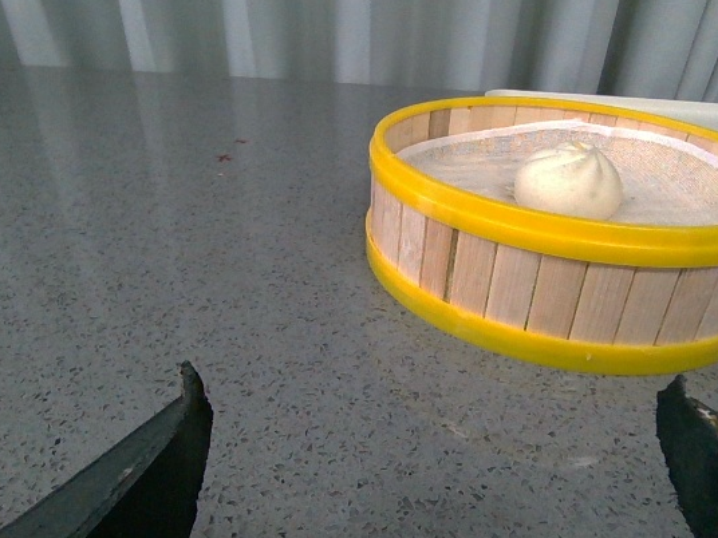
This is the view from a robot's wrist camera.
Input: distance camera the basket at [703, 181]
Answer in inches. Reply in plain English.
Output: 12.8 inches from the camera.
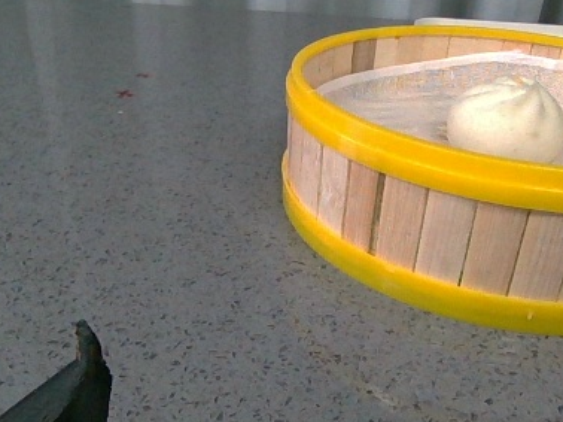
Input: distance camera the point at [225, 148]
Answer in inches. Reply in plain English.
Output: 14.6 inches from the camera.
